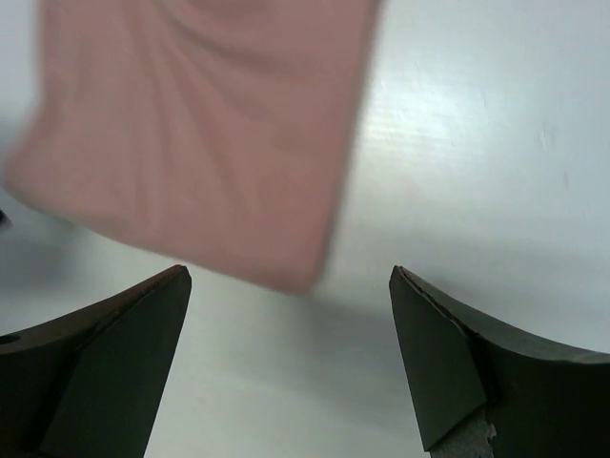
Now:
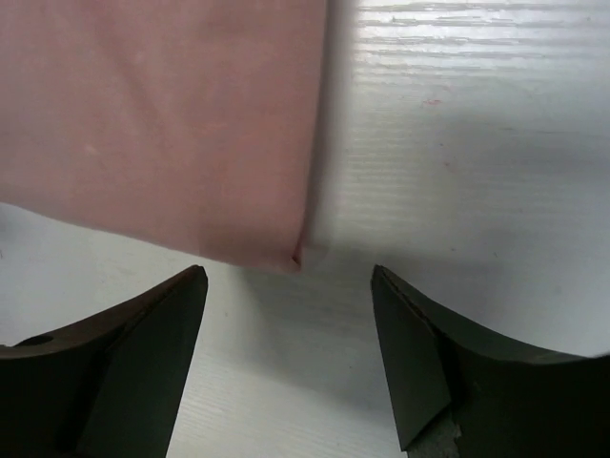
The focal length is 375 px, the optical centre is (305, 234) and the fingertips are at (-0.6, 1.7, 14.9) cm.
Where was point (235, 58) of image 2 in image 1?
[292, 159]
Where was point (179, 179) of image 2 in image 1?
[241, 227]
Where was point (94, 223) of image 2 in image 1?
[170, 251]
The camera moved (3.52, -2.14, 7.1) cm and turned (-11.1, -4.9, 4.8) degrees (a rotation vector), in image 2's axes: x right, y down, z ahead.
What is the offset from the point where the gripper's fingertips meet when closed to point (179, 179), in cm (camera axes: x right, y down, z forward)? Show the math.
In image 1: (241, 227)
Lens distortion: small
Corrected for the turn = (241, 227) rotated by (11.1, 4.9, -4.8) degrees = (269, 158)
Shift in x = 269 - 179 = 90 px
Pixels from centre = 269 - 305 = -36 px
Depth = (focal length × move right - pixels from centre × move ahead) / shift = (375 × 3.52 - (-36) × 7.1) / 90 = (1320 - (-255.6)) / 90 = 1575.6 / 90 = 17.5 cm
Right of the camera = (x - centre x) × depth / focal length = (179 - 305) × 17.5 / 375 = -5.9 cm
Down from the camera = (y - centre y) × depth / focal length = (179 - 234) × 17.5 / 375 = -2.6 cm
Offset = (right, down, depth) - fingertips = (-5.9, -2.6, 17.5) - (-0.6, 1.7, 14.9) = (-5.3, -4.3, 2.6) cm
Would closing now pinch that exact spot? no
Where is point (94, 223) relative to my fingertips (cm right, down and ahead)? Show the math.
In image 1: (170, 251)
Lens distortion: small
Corrected for the turn = (170, 251) rotated by (11.1, 4.9, -4.8) degrees = (203, 188)
Shift in x = 203 - 94 = 109 px
Pixels from centre = 203 - 305 = -102 px
Depth = (focal length × move right - pixels from centre × move ahead) / shift = (375 × 3.52 - (-102) × 7.1) / 109 = (1320 - (-724.2)) / 109 = 2044.2 / 109 = 18.8 cm
Right of the camera = (x - centre x) × depth / focal length = (94 - 305) × 18.8 / 375 = -10.6 cm
Down from the camera = (y - centre y) × depth / focal length = (223 - 234) × 18.8 / 375 = -0.6 cm
Offset = (right, down, depth) - fingertips = (-10.6, -0.6, 18.8) - (-0.6, 1.7, 14.9) = (-10.0, -2.3, 3.9) cm
Would closing now pinch that exact spot? no
